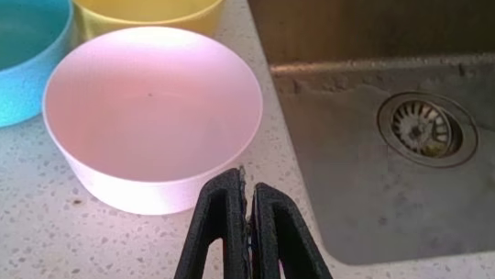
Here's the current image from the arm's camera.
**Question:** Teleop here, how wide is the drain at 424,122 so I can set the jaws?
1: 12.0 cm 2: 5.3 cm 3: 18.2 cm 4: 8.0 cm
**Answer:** 1

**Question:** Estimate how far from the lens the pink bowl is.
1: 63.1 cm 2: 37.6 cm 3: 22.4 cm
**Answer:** 2

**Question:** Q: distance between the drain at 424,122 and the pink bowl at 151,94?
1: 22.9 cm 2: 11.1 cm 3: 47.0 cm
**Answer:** 3

